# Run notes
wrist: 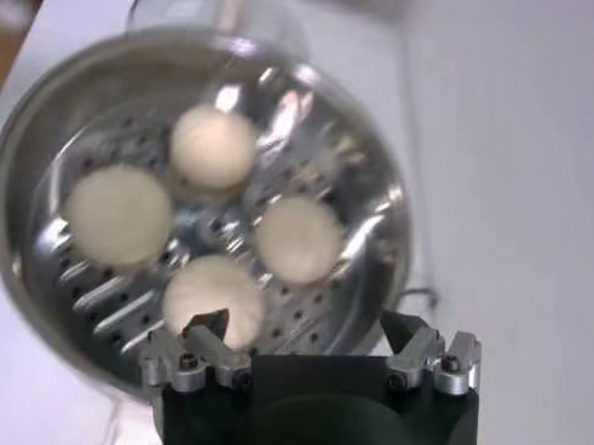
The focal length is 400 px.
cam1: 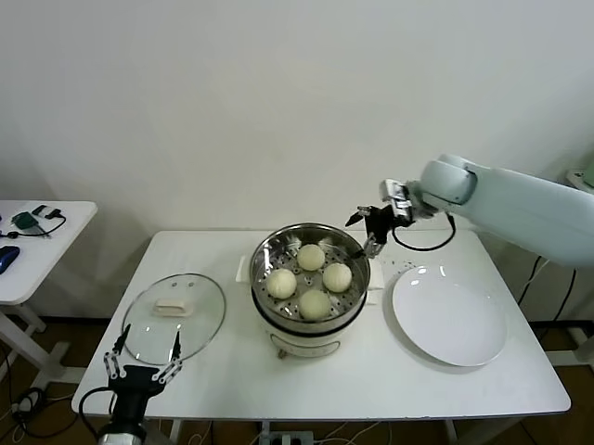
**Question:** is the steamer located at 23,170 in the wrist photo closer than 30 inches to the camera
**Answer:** Yes

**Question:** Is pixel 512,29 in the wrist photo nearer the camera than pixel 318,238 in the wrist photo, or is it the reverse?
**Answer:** Pixel 318,238 in the wrist photo

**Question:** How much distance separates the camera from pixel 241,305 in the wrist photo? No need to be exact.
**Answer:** 11 inches

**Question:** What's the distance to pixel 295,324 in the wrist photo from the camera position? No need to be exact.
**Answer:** 13 inches

